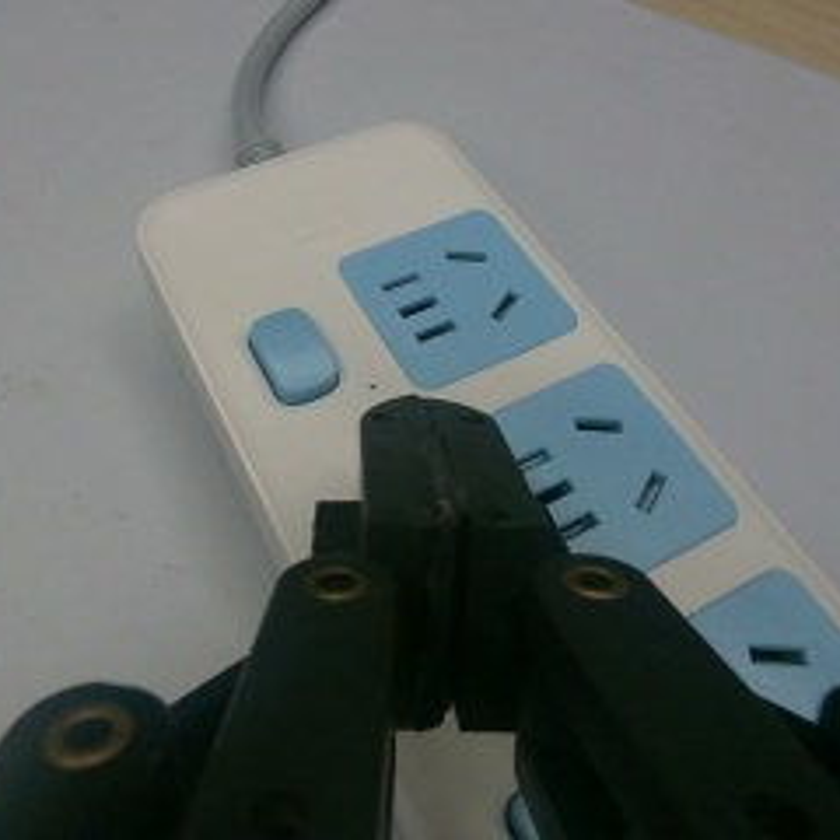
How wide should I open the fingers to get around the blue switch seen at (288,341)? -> About 0.4 in
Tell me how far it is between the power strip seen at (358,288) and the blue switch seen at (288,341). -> About 0.7 in
